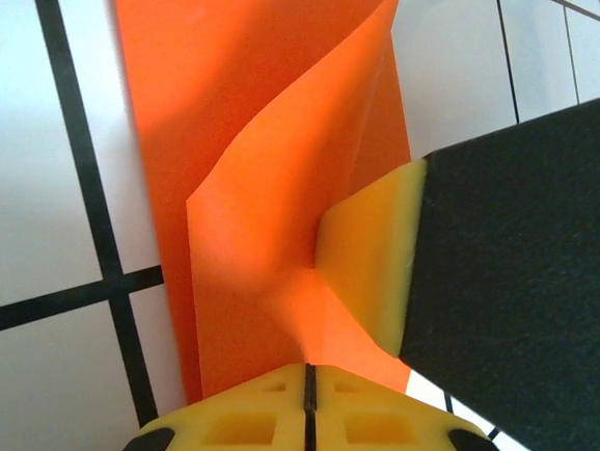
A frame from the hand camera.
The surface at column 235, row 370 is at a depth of 8.7 centimeters.
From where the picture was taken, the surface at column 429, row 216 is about 6.4 centimeters away.
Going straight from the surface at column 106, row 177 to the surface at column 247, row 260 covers 3.2 centimeters.
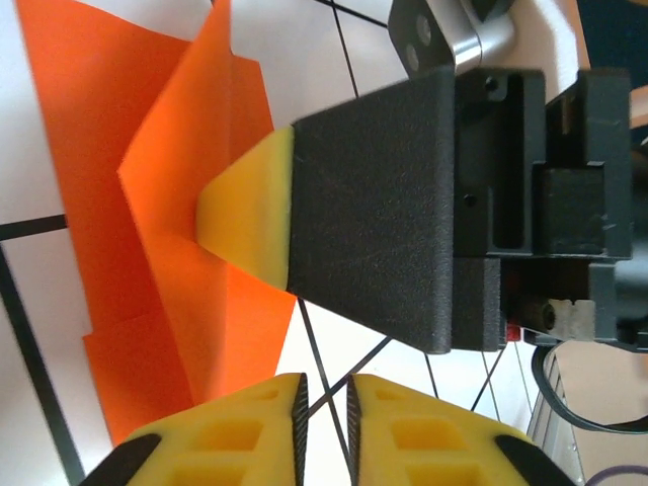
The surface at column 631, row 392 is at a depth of 53.3 centimeters.
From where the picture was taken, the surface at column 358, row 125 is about 8.3 centimeters away.
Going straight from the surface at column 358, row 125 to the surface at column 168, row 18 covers 10.9 centimeters.
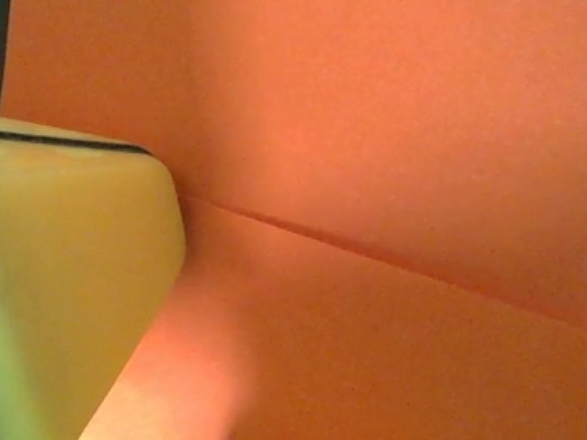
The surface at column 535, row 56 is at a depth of 7.3 centimeters.
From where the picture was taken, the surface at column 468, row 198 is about 7.7 centimeters away.
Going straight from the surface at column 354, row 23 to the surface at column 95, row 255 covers 4.0 centimeters.
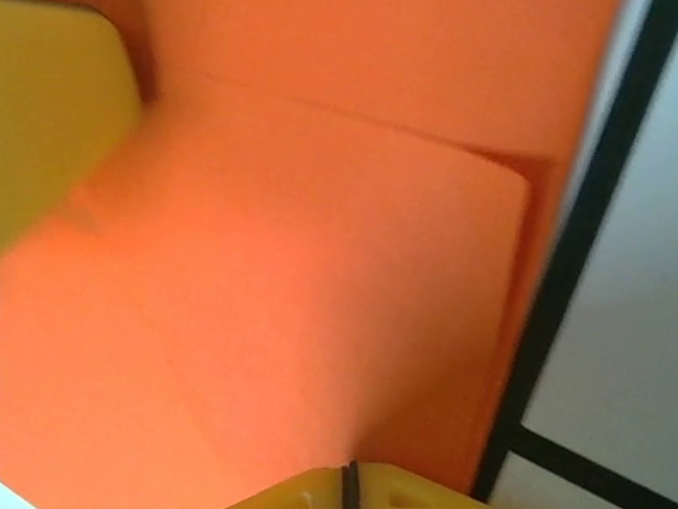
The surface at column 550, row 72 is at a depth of 7.1 centimeters.
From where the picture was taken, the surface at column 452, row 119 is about 7.7 centimeters away.
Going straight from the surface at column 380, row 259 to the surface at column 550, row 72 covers 3.0 centimeters.
